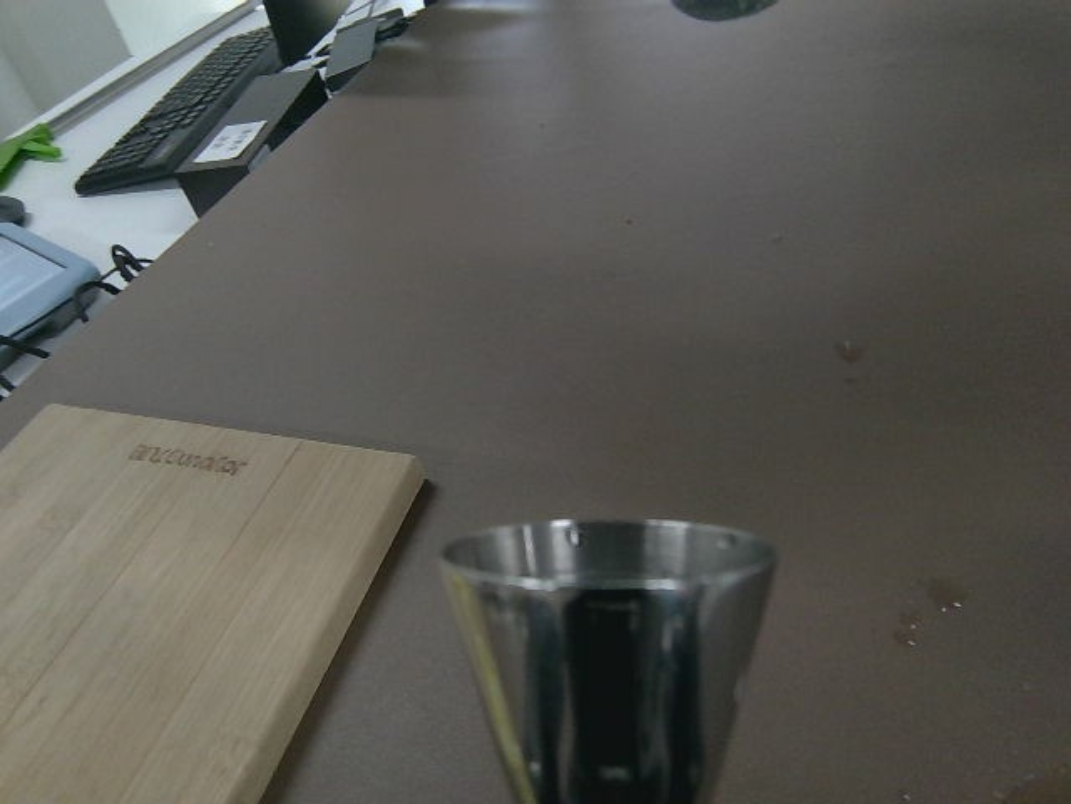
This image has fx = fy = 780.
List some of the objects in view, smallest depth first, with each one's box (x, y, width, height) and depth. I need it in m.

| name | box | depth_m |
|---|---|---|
| wooden cutting board | [0, 405, 422, 399] | 0.328 |
| light blue device | [0, 223, 100, 115] | 0.740 |
| black box | [176, 70, 152, 146] | 0.847 |
| black computer mouse | [0, 196, 25, 28] | 0.895 |
| black keyboard | [75, 28, 208, 166] | 0.963 |
| black box | [325, 17, 57, 75] | 0.989 |
| green object | [0, 124, 62, 64] | 1.055 |

